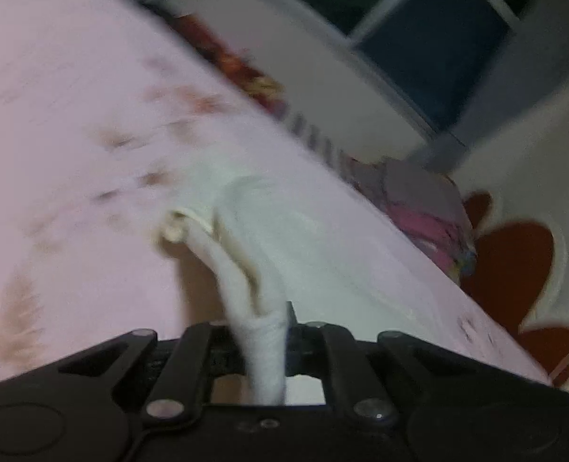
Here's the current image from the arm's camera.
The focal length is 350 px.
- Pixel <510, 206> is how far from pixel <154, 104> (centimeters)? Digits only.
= 181.1
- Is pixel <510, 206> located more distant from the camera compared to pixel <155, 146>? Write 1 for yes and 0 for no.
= 1
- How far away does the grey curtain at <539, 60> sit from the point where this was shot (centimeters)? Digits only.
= 142.2
